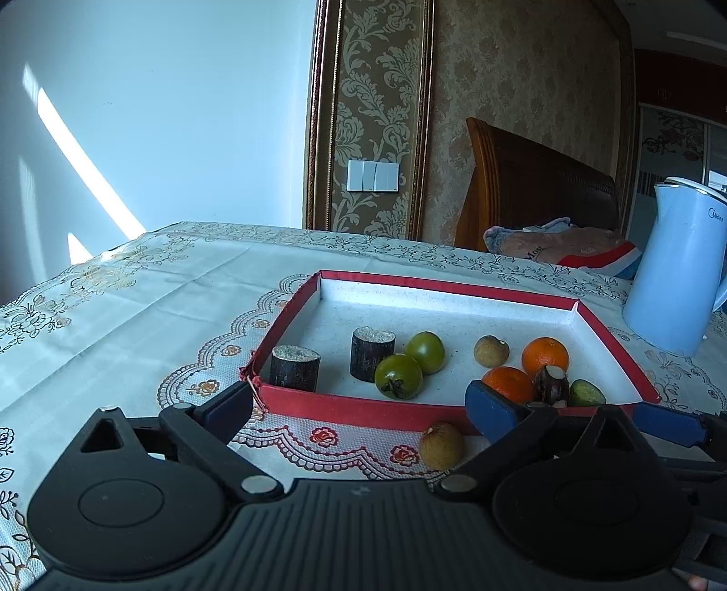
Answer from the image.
> Compute the depth of point x=404, y=537 in camera coordinates. [mm] Tell me briefly.
Looks like 46 mm.
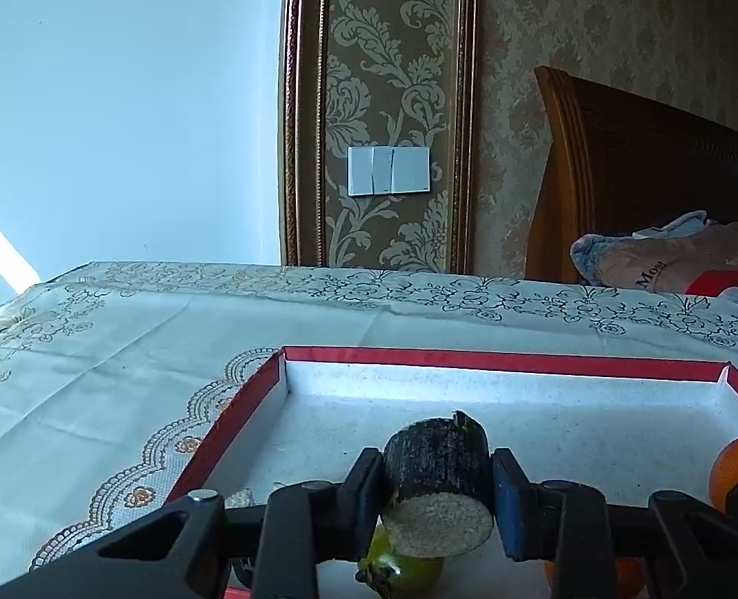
> Compute the depth of point x=204, y=393 in camera coordinates. [mm] Tell me briefly.
Looks like 347 mm.
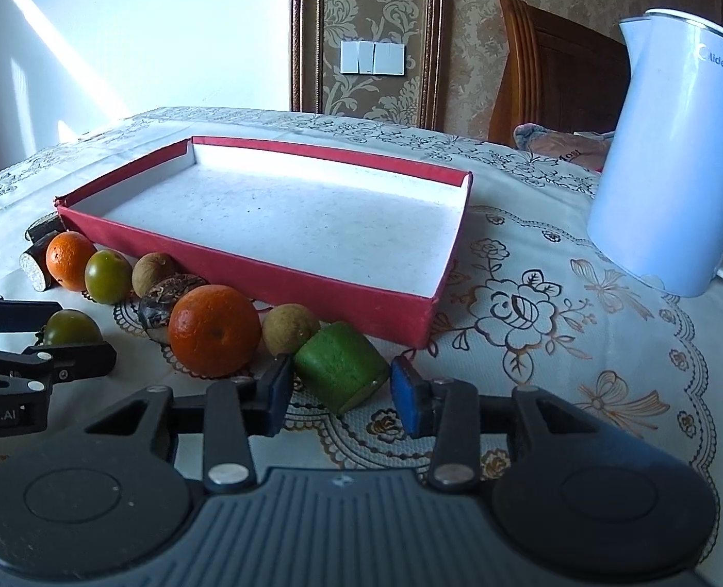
> Compute the depth of point x=493, y=163 in camera coordinates. [mm] Tell me briefly.
Looks like 455 mm.
